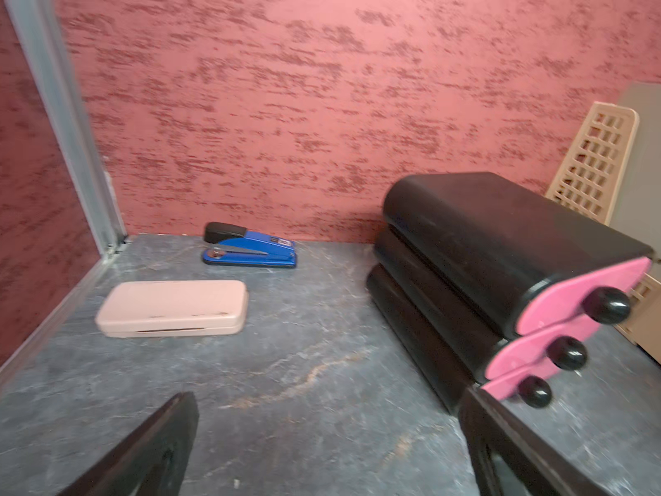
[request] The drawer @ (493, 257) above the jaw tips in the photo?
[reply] Yes.
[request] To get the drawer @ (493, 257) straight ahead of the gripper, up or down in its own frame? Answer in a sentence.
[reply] It's down in the gripper's frame.
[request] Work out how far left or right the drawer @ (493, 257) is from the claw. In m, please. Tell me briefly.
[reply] Should be 0.142 metres to the right.
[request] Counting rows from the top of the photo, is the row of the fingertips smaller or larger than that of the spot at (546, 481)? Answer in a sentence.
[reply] The row number is smaller for the fingertips.
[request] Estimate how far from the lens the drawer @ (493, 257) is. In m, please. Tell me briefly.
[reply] Roughly 0.242 metres.
